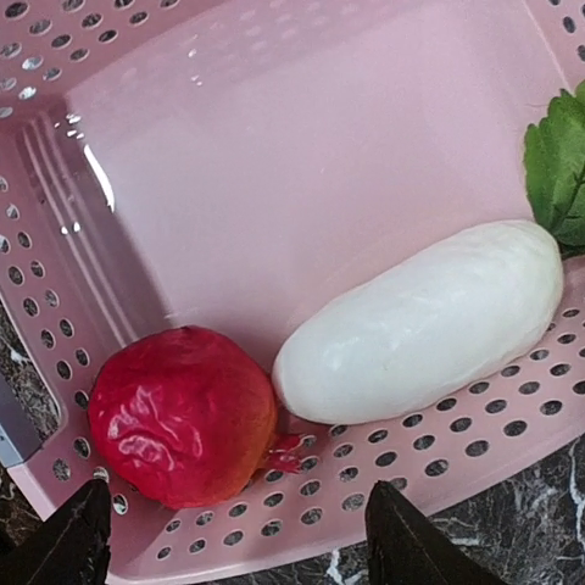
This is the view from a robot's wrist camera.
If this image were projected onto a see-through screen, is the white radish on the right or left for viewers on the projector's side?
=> right
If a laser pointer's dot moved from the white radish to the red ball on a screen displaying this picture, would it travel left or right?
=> left
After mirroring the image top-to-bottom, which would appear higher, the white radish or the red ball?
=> the red ball
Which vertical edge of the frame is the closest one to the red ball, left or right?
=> left
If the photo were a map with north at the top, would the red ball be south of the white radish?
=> yes
